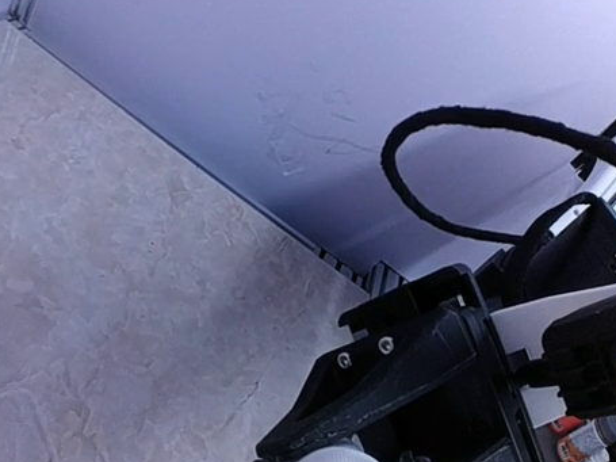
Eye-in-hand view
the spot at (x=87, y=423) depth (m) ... 0.330
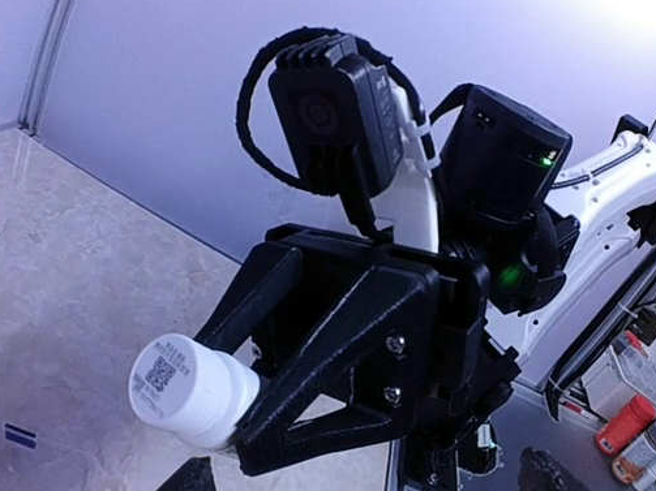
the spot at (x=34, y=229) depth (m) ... 0.473
